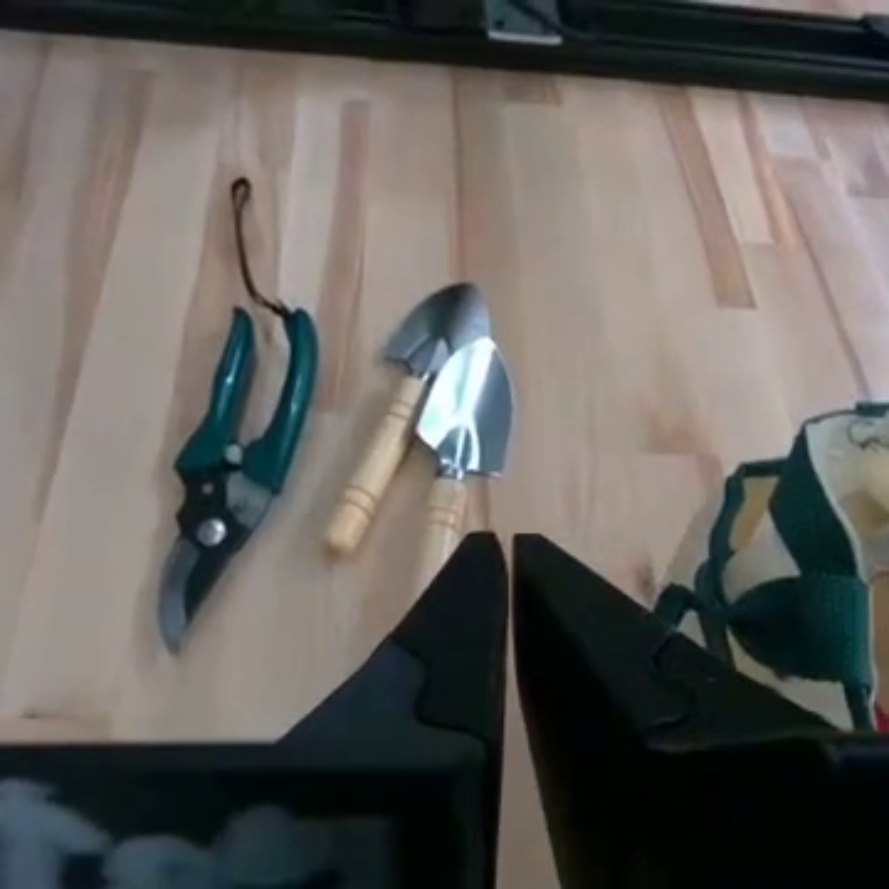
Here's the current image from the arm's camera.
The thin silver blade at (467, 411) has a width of 1.7 in.
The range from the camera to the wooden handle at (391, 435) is 14.4 in.
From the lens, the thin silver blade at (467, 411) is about 14.6 in away.
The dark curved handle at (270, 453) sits 13.6 in from the camera.
